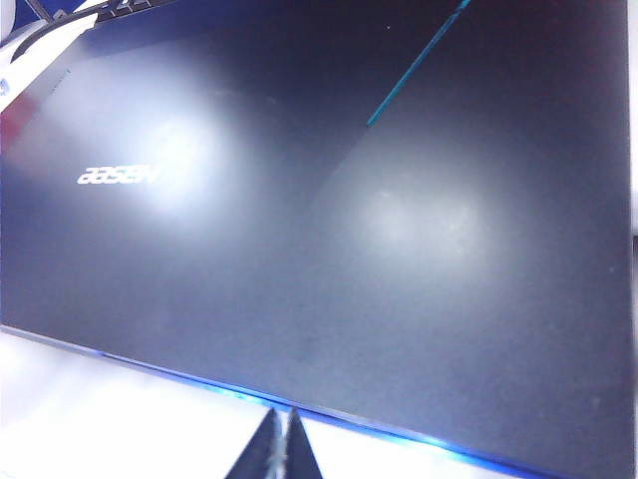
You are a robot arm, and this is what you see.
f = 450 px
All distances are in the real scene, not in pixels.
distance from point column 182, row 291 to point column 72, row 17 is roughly 50.1 cm
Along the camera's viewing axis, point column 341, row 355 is 10.5 cm out.
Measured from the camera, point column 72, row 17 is 49.8 cm away.
